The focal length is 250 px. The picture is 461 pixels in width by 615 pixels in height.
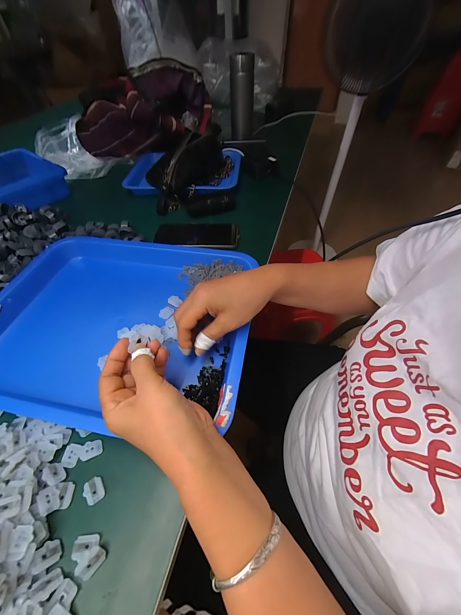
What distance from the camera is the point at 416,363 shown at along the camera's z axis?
8.75 inches

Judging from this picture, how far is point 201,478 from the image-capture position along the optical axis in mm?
185

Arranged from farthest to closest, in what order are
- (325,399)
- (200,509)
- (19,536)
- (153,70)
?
(153,70), (325,399), (19,536), (200,509)

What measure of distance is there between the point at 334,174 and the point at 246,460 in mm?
1244

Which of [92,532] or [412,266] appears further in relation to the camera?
[412,266]

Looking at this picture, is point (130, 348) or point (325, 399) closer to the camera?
point (130, 348)

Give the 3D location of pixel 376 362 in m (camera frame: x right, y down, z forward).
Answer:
(0.153, 0.058, 0.260)

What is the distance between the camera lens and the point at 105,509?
0.239m

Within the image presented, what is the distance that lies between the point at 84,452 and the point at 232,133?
993 millimetres

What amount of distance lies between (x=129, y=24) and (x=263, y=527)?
5.815 feet

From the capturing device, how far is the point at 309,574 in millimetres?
196

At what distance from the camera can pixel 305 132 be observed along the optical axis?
1007mm

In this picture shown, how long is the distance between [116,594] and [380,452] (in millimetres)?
251

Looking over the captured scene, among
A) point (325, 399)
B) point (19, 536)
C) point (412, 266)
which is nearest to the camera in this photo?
point (19, 536)

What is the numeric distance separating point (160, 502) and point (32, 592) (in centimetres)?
10.6

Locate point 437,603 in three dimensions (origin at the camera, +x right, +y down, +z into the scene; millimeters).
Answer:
(134, 192, 160)

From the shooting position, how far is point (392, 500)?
193 mm

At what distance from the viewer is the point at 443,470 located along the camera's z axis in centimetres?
17.1

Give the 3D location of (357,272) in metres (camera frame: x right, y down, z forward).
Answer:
(0.181, -0.050, 0.353)

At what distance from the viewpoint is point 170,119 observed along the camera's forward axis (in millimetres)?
642

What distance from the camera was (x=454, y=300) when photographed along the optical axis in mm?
219

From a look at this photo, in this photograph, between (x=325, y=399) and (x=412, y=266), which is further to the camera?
(x=325, y=399)

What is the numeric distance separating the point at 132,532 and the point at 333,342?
0.537m
